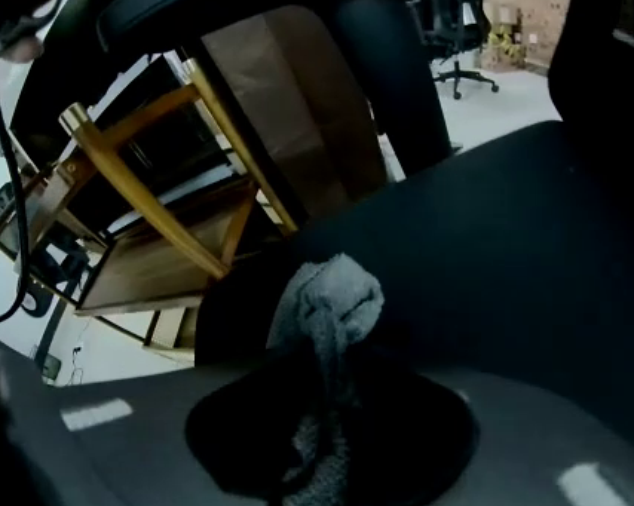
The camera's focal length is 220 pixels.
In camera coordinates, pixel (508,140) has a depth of 5.6 in.
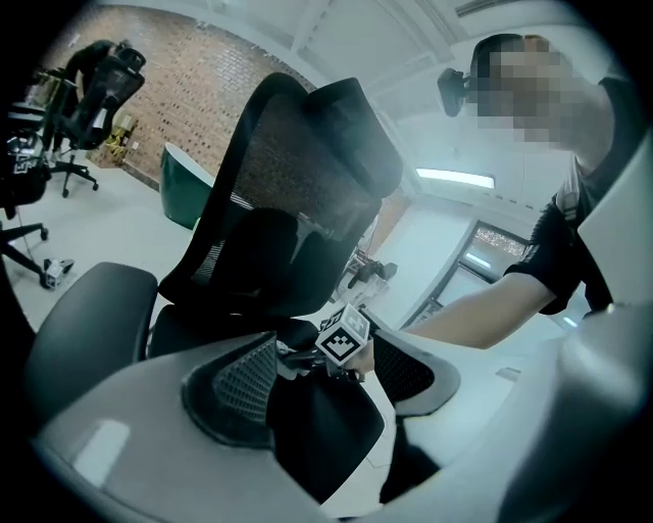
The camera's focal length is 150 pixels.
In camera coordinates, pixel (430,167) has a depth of 84.4 in.
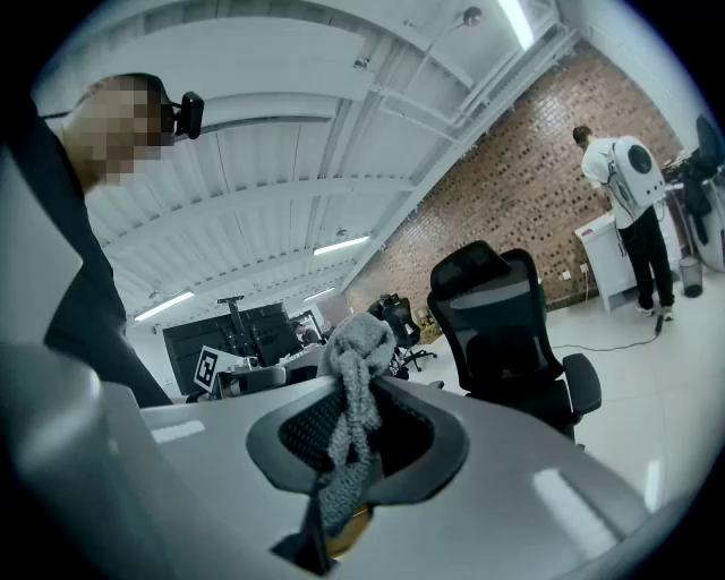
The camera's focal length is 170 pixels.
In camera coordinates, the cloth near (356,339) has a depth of 4.3 in.
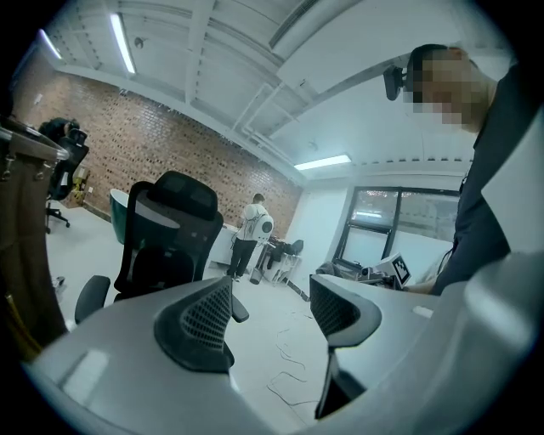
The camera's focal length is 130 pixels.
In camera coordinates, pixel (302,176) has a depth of 135.5 in.
